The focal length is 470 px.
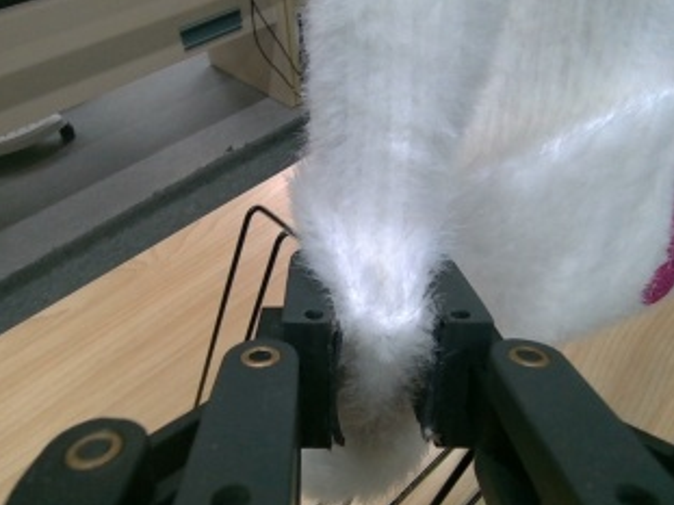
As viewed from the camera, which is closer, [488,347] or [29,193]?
[488,347]

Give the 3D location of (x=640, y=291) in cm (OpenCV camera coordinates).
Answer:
(11.1, 1.4, 17.5)

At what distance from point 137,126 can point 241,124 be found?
388 mm

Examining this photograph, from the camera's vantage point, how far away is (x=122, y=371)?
0.38m

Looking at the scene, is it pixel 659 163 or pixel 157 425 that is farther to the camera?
pixel 157 425

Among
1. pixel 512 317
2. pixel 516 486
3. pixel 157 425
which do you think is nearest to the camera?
pixel 516 486

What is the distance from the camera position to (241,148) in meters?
1.57

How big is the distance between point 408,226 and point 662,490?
52mm

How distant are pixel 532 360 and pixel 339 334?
0.107ft

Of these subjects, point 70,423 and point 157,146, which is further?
point 157,146

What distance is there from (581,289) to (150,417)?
314 mm

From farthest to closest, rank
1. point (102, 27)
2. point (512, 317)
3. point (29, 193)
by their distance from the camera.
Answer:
point (29, 193)
point (102, 27)
point (512, 317)

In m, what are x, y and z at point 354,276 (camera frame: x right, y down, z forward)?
(0.003, 0.004, 0.087)

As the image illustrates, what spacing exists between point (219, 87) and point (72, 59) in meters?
0.75

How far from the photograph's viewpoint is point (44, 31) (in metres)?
1.09

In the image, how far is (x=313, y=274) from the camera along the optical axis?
0.09 m

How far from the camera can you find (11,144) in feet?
4.93

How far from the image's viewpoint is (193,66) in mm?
1997

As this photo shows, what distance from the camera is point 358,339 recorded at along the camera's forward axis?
3.40 inches

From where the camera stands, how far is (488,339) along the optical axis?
81 mm

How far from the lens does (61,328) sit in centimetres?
41.0

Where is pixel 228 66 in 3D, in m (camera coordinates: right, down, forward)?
(-0.445, -0.764, 1.914)

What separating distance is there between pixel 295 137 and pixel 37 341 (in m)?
1.31
